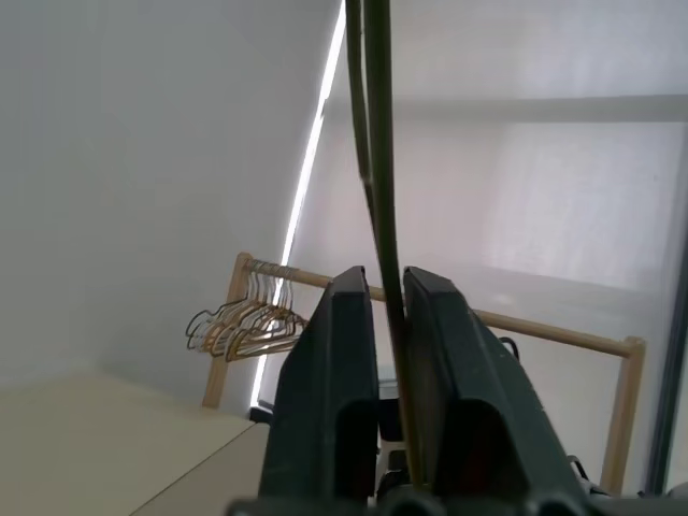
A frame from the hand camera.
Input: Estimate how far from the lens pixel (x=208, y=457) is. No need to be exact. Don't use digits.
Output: six hundred eighty-four millimetres
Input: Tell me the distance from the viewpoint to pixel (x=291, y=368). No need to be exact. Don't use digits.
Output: seventy millimetres
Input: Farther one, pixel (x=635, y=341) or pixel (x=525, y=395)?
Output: pixel (x=635, y=341)
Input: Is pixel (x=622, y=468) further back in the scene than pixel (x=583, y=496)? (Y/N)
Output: Y
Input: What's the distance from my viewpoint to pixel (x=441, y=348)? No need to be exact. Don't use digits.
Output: sixty-eight millimetres
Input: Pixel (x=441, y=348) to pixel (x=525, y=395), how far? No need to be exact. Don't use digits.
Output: fifteen millimetres
